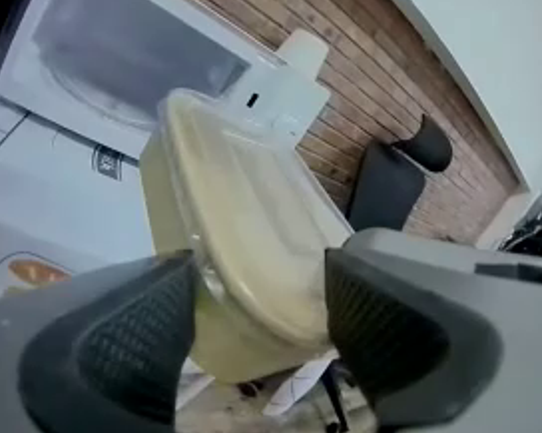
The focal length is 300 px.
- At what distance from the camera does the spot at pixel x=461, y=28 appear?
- 87.5 cm
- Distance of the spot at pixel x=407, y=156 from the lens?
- 123.1 cm
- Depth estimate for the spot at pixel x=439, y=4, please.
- 77.6 cm
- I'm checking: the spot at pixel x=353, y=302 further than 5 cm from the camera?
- yep
